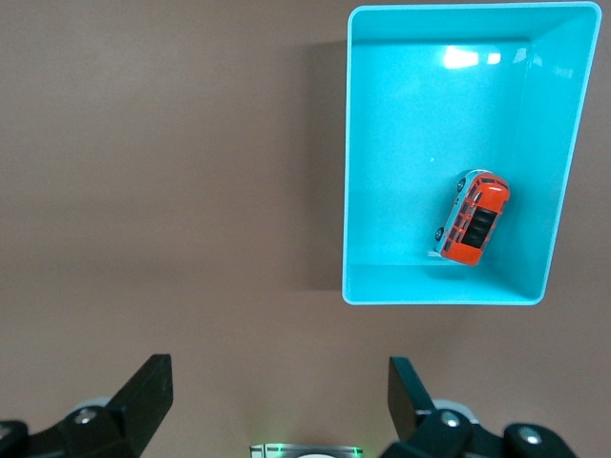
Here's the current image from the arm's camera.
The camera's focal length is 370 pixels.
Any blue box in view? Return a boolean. True
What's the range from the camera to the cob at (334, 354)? Not visible
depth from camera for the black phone No black phone visible
